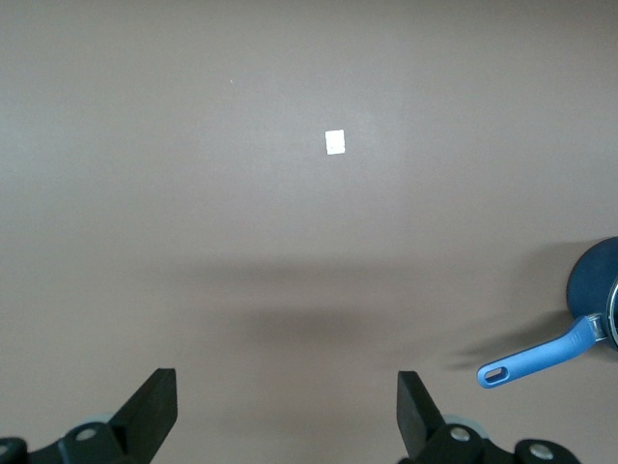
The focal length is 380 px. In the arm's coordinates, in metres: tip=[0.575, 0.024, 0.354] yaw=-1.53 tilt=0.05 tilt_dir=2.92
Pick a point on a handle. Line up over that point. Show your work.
Handle: at (582, 333)
Where the gripper would land: (308, 244)
Offset right in the image ≈ 0.331 m
Offset up in the image ≈ -0.102 m
Image right, in the arm's axes = (cos(yaw), sin(yaw)) = (cos(-1.53), sin(-1.53)) = (0.041, -0.999)
Image up, in the arm's axes = (-sin(yaw), cos(yaw)) = (0.999, 0.041)
Move = offset right * image right + offset up * image up = 0.331 * (0.041, -0.999) + (-0.102) * (0.999, 0.041) = (-0.088, -0.335) m
Goal = tip + move = (0.575, 0.024) + (-0.088, -0.335) = (0.487, -0.311) m
Distance to move = sqrt((-0.088)^2 + (-0.335)^2) = 0.346 m
Already lined up (within 0.02 m)? 0.346 >= 0.02, so no
